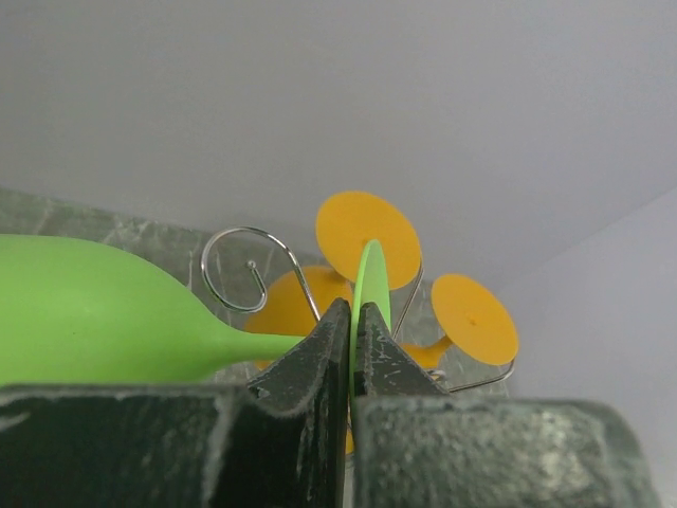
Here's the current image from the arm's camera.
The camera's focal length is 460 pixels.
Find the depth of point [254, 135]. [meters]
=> about 0.520 m
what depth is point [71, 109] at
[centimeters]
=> about 46.1 cm
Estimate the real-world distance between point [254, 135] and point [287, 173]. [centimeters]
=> about 7.3 cm
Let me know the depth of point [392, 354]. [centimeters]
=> about 9.9 cm
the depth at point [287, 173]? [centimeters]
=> about 57.8 cm
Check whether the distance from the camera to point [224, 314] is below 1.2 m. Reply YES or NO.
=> YES
